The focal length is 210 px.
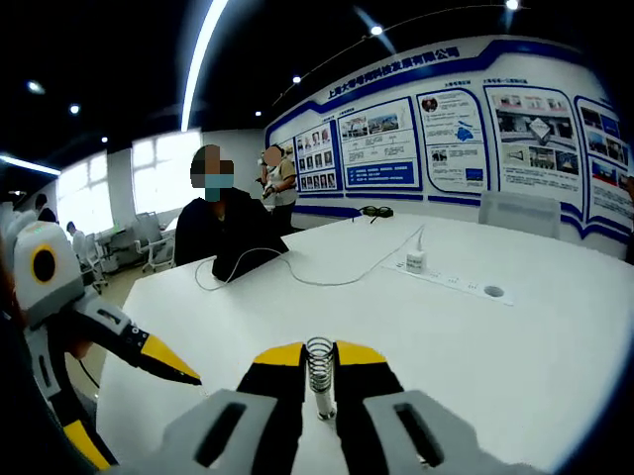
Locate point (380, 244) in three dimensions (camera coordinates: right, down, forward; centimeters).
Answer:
(17.1, 0.0, 57.5)

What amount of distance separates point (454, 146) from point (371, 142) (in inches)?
40.92

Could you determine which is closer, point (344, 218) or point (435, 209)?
point (435, 209)

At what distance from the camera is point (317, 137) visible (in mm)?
2981

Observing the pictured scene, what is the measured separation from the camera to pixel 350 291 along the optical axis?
35.5cm

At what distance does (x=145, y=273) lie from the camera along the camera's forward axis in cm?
282.5

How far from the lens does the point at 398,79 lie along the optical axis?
1661mm

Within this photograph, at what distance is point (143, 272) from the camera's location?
286.8cm

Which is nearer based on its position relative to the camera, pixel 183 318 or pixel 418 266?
pixel 183 318

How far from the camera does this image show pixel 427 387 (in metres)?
0.15

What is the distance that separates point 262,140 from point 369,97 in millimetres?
3123

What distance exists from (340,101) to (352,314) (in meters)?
3.00

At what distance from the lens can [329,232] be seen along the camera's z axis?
78.2 centimetres

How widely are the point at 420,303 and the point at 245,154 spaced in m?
4.85

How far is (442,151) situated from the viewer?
1.65 metres

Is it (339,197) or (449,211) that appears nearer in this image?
(449,211)

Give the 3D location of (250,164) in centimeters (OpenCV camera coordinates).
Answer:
(-161.0, -183.0, 431.8)

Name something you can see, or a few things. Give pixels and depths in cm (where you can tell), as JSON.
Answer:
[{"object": "spring", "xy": [319, 365]}, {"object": "pin", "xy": [324, 404], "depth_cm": 12.7}]
